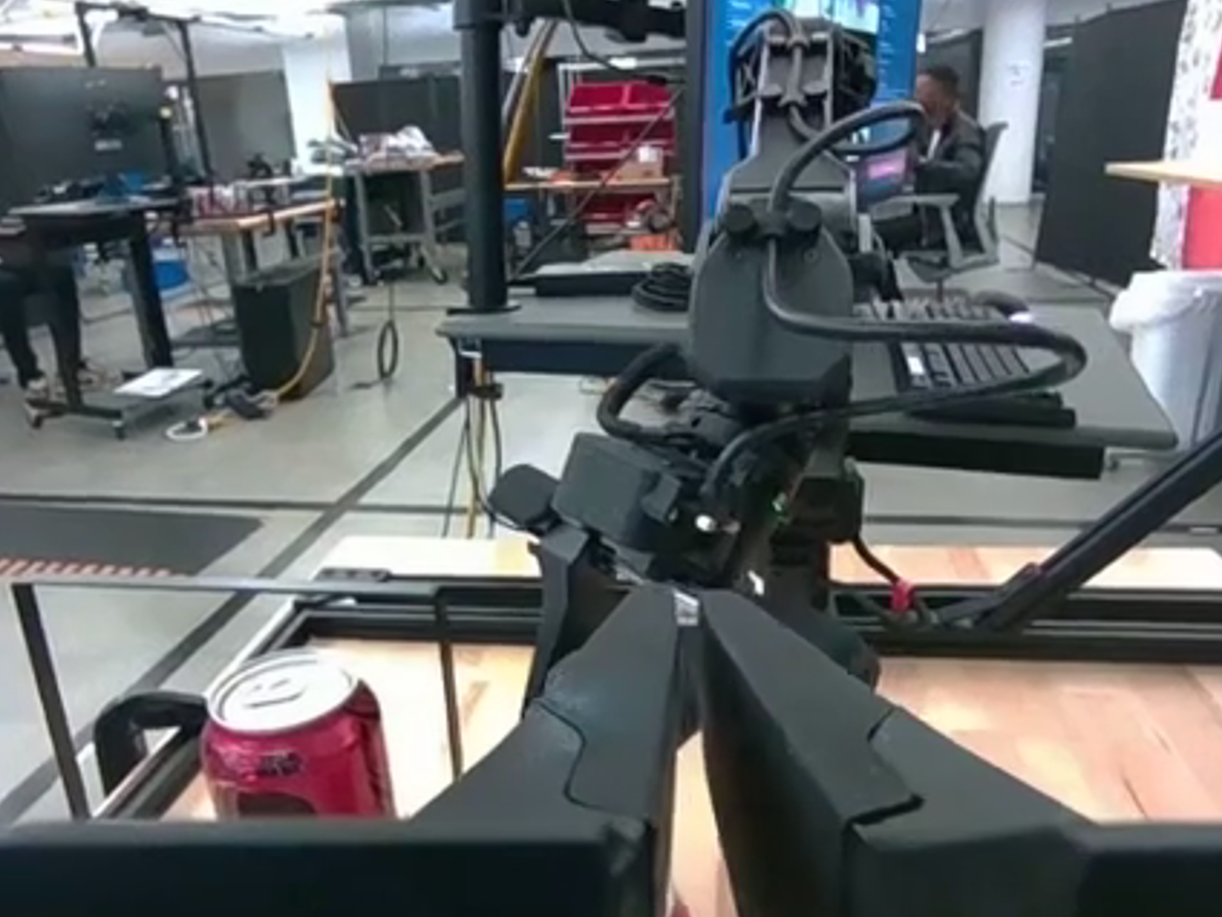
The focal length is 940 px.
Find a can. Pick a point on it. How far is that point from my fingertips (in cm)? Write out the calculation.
Where the fingertips would meet: pixel (688, 627), depth ≈ 11.0 cm
Can: pixel (295, 756), depth ≈ 32.4 cm
Ahead = object depth - fingertip depth = 32.4 - 11.0 = 21.4 cm
Right of the fingertips ≈ -11.7 cm
Down from the fingertips ≈ 8.3 cm
Total distance = √(ahead² + right² + down²) = √(21.4² + (-11.7)² + 8.3²) = 25.8 cm
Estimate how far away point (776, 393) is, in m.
0.34
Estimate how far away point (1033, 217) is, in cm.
516.0
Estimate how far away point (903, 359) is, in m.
1.02
